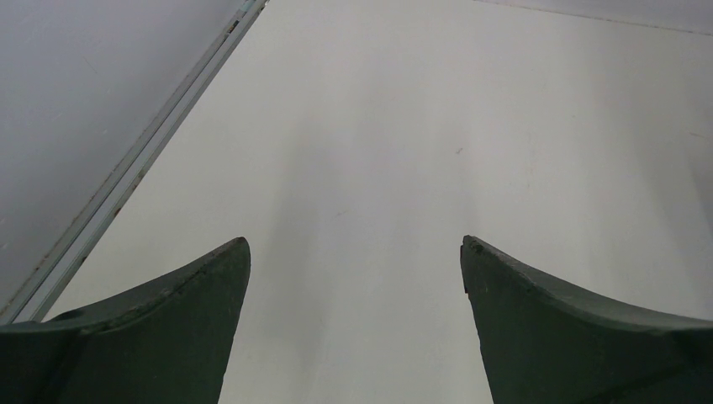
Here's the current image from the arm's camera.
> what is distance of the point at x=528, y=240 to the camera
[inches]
Roughly 10.1 inches.
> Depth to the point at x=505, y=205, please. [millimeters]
The point at x=505, y=205 sits about 272 millimeters away.
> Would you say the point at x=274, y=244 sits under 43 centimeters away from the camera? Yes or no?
Yes
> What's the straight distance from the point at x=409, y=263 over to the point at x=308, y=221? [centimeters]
Best guess: 7.7 centimeters.
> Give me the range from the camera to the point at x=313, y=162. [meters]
Depth: 0.290 meters.
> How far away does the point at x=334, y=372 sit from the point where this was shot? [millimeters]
206 millimeters.
